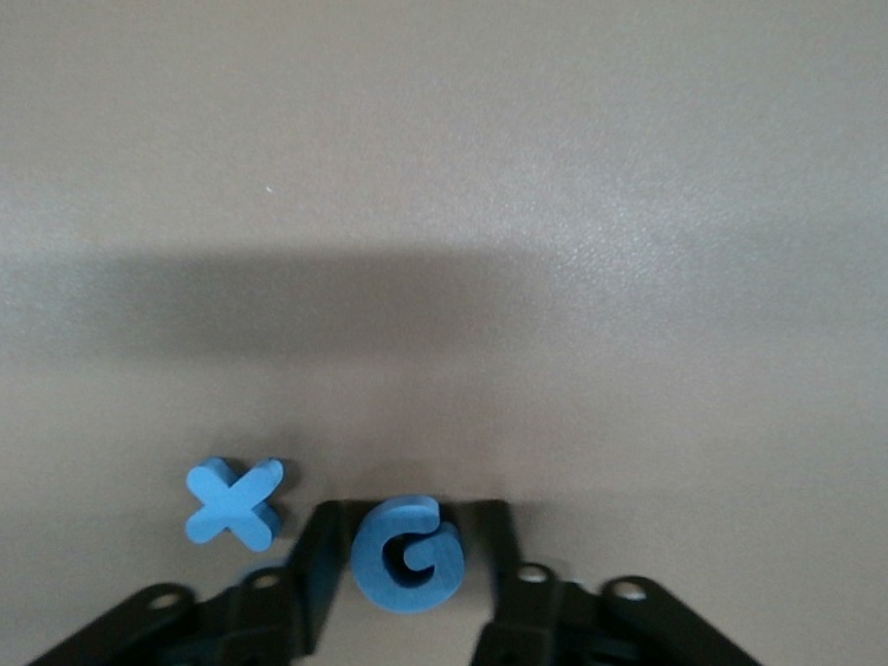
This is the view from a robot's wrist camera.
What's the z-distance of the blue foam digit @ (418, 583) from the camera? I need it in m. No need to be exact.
About 0.15 meters.
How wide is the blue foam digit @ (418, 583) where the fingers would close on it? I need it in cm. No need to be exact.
About 3 centimeters.
